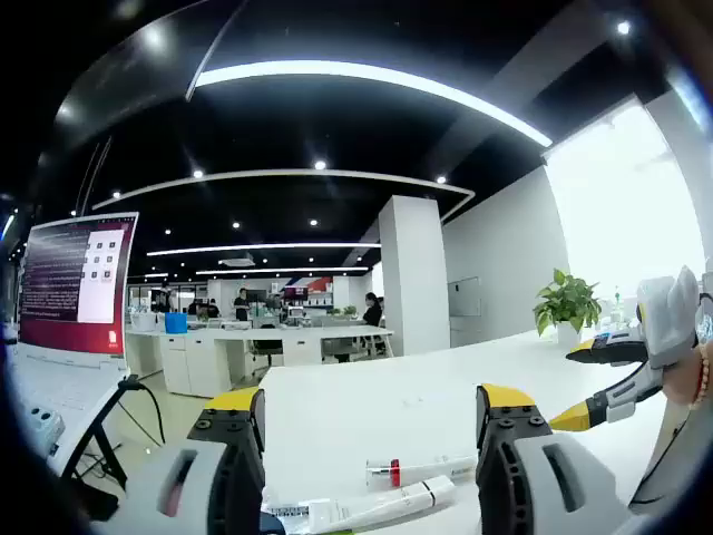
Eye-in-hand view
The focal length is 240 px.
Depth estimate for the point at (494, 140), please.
roughly 204cm

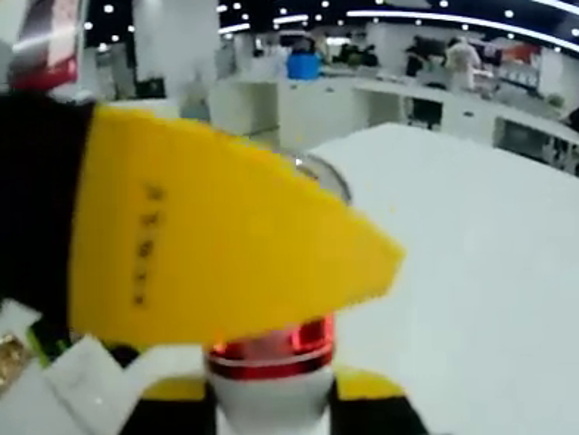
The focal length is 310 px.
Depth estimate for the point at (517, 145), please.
roughly 236cm

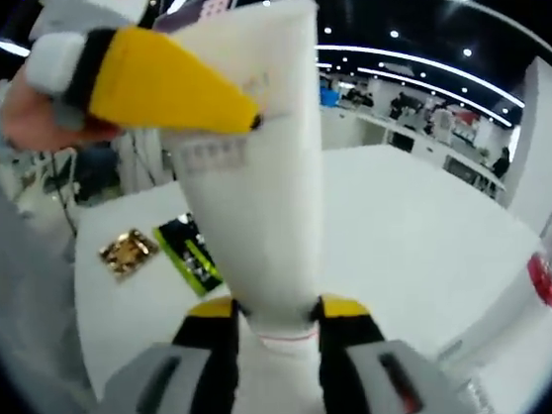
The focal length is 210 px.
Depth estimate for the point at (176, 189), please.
roughly 31cm

